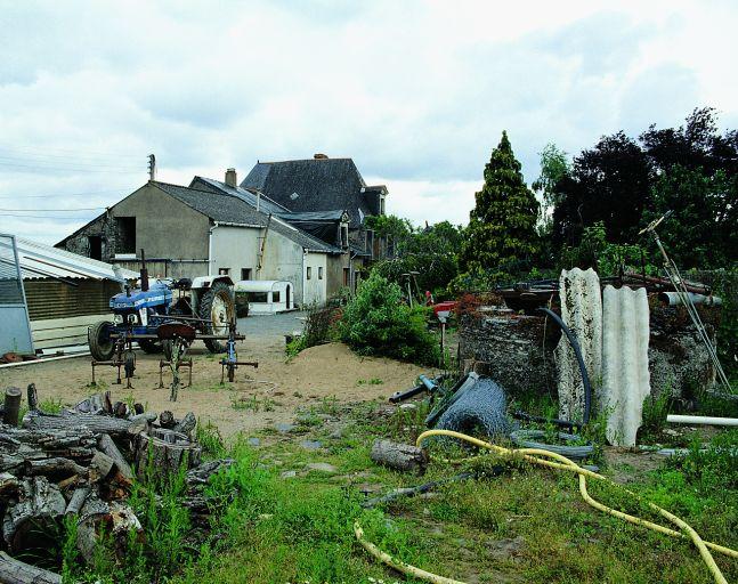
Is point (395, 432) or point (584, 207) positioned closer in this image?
point (395, 432)

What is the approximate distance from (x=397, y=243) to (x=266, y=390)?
1051 inches

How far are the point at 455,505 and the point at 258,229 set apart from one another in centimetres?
2719

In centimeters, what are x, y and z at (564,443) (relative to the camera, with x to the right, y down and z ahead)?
(202, 156, 698)

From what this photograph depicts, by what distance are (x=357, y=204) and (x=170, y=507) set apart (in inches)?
1598

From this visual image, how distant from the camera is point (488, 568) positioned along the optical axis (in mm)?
4363

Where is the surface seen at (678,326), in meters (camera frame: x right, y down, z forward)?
(3.96, 0.45, 8.65)

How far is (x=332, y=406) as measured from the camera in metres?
9.80

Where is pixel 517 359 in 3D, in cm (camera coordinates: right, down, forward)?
(198, 91, 902)

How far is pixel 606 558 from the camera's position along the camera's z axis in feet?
14.3

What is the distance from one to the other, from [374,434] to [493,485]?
2.48m

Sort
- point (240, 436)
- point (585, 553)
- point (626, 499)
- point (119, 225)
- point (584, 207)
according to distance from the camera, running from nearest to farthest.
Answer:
point (585, 553) < point (626, 499) < point (240, 436) < point (584, 207) < point (119, 225)

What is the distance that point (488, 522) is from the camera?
199 inches

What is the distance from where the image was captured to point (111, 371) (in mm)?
13234

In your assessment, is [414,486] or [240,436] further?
[240,436]

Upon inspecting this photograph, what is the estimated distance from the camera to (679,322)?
8633 millimetres

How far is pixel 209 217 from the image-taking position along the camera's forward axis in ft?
92.0

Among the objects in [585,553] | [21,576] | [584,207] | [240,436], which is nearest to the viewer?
[21,576]

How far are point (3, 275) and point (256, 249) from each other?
17.4 m

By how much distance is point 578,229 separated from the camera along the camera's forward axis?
23.9 metres

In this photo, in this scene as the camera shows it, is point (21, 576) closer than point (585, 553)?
Yes

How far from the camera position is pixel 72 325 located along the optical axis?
16.4 m

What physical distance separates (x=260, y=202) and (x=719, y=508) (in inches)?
1488
